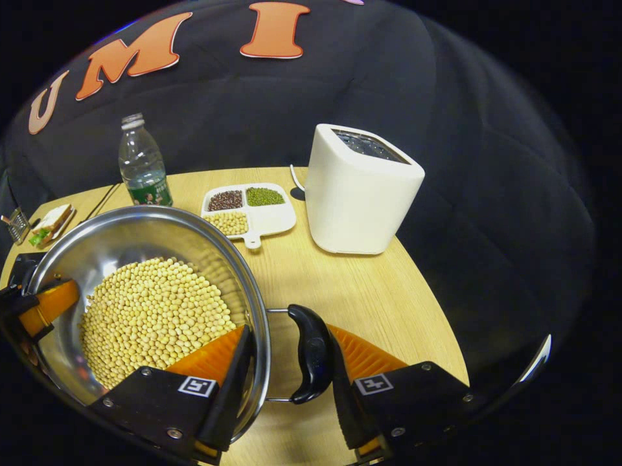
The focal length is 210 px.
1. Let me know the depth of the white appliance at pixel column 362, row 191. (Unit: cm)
20.6 centimetres
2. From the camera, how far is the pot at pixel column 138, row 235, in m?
0.164 metres
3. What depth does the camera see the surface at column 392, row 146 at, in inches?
10.4 inches
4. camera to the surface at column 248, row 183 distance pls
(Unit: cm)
39.8 centimetres
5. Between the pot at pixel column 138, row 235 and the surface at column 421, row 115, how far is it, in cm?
71.4 centimetres
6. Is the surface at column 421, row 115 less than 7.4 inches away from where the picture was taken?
no
